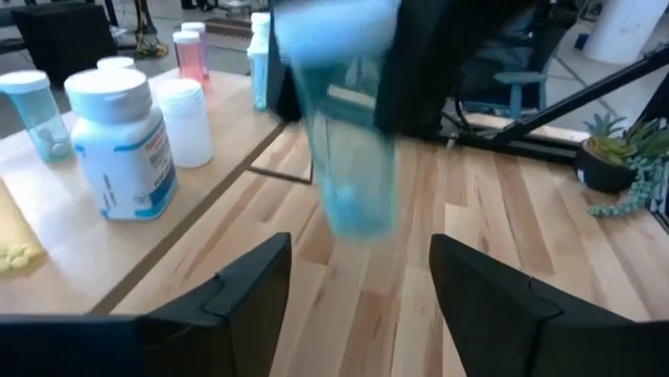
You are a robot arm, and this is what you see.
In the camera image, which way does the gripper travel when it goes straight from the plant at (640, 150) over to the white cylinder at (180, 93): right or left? Left
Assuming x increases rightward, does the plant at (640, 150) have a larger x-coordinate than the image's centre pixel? Yes
